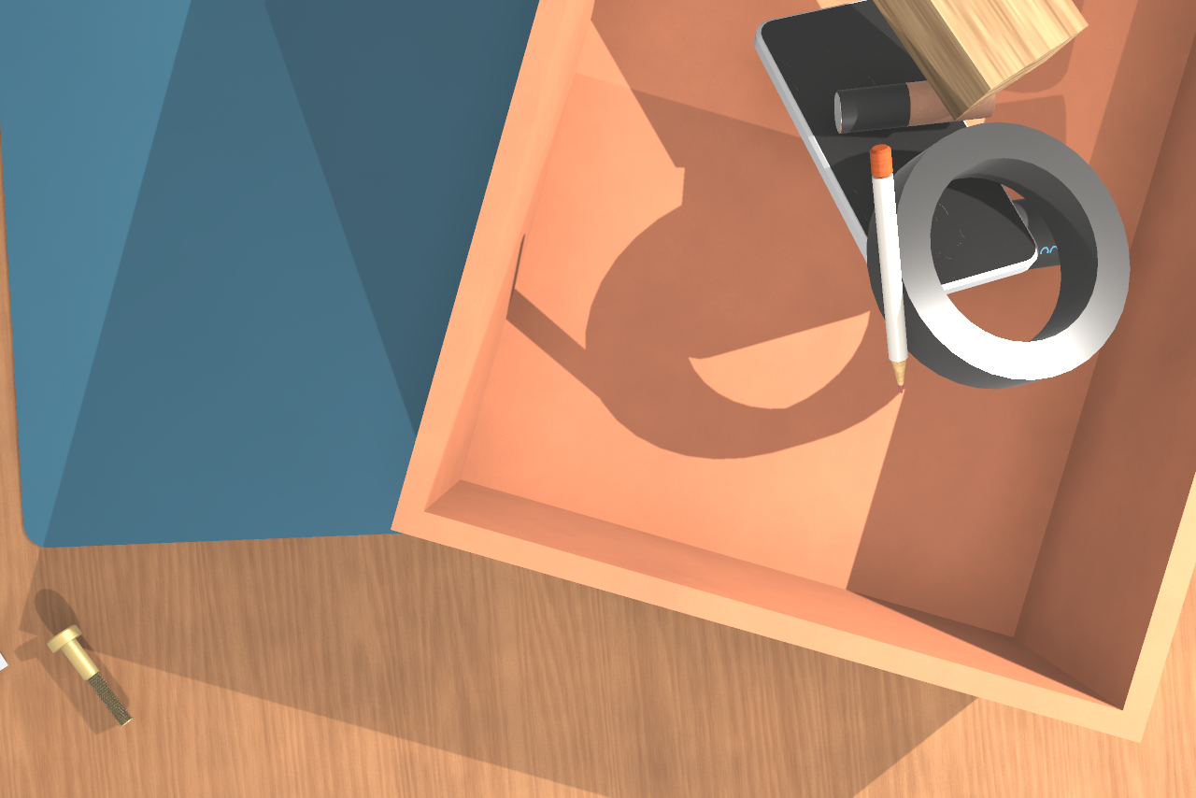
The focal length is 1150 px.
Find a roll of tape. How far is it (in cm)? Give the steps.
Location: (1073, 229)
Edge pixels: (1003, 122), (1024, 383)
Apparent size = √((1024 − 1003)² + (383 − 122)²) = 262 px
Actual size ≈ 10.7 cm
Depth = focal length × actual size / apparent size = 1150 × 10.7 / 262 = 47.0 cm
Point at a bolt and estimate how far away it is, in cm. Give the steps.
Location: (88, 671)
Edge pixels: (60, 632), (122, 725)
Apparent size = √((122 − 60)² + (725 − 632)²) = 112 px
Actual size ≈ 5.4 cm
Depth = focal length × actual size / apparent size = 1150 × 5.4 / 112 = 55.4 cm
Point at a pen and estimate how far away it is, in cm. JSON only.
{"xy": [889, 258], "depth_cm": 43.8}
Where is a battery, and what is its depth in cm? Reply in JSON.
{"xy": [896, 107], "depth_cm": 48.8}
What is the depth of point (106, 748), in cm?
56.6
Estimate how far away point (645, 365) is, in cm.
55.5
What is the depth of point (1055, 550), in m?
0.540
